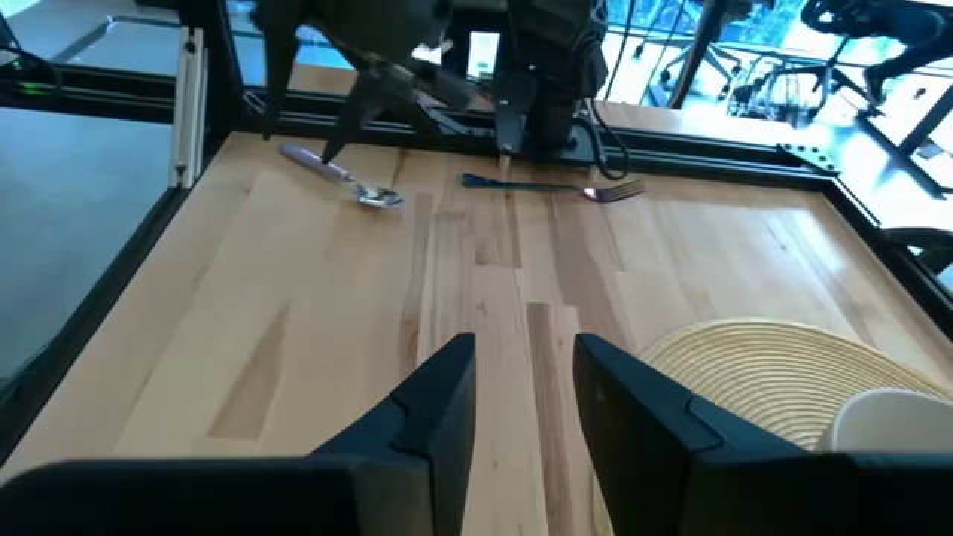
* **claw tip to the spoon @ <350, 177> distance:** 0.443 metres
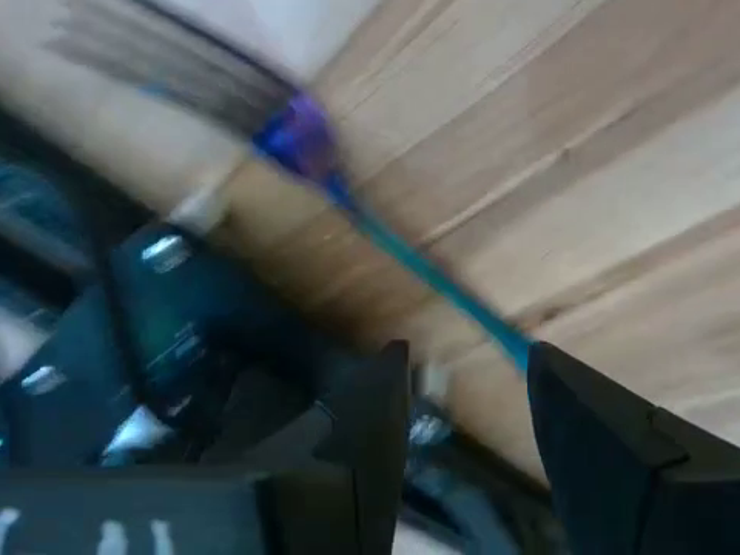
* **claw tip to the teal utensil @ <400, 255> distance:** 0.064 metres
